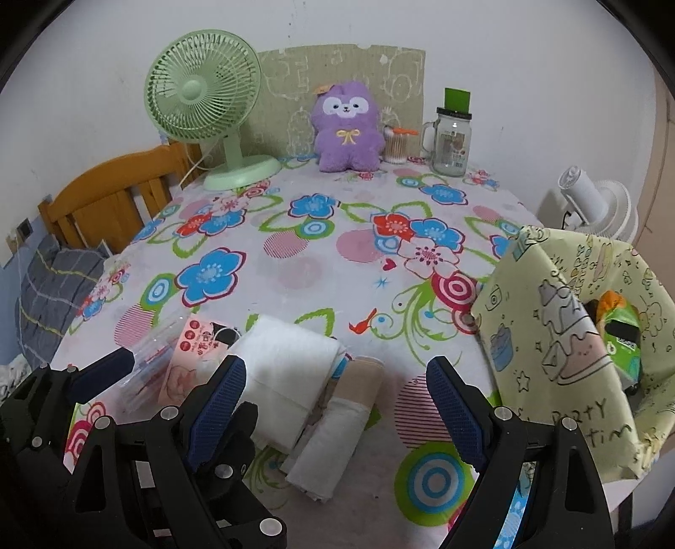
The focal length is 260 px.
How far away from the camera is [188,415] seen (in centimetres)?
6.9

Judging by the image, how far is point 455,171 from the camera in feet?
1.445

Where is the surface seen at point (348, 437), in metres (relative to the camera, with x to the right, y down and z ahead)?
(0.007, 0.085, 0.132)

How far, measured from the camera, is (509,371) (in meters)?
0.135

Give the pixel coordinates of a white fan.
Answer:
(598,202)

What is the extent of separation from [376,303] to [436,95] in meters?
0.551

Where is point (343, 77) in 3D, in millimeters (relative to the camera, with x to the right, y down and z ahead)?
(17, -470, 434)

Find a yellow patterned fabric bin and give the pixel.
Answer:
(561, 320)

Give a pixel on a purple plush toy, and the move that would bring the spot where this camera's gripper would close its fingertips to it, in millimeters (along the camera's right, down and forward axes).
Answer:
(346, 128), offset (20, -337, 291)

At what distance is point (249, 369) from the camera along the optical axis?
0.154m

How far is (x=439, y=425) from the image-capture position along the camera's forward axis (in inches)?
5.65

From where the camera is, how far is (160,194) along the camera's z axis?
587 mm

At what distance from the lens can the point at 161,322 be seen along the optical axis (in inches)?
8.45

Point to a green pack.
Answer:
(620,338)

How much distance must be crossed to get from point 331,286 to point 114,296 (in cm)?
28.0

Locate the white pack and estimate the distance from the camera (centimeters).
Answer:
(287, 372), 15.6 centimeters

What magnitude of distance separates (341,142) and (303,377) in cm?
42.7

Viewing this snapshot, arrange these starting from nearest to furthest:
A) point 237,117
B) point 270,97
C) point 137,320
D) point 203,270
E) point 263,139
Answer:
point 137,320 < point 203,270 < point 237,117 < point 270,97 < point 263,139

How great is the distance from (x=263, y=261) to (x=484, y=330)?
0.225 metres

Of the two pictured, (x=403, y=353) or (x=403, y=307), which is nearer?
(x=403, y=353)

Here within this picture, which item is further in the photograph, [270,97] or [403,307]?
[270,97]

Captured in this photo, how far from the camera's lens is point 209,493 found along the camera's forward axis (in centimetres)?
6.0

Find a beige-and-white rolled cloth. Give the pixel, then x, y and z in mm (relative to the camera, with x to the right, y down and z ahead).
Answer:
[337, 427], at (1, 78, 134)
